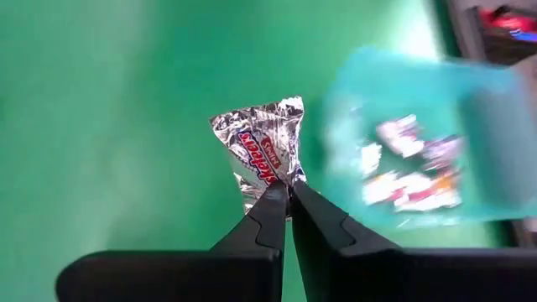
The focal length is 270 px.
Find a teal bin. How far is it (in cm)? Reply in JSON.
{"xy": [463, 96], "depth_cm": 28.1}
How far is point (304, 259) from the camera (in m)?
0.086
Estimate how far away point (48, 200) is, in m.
0.165
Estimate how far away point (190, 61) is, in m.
0.214
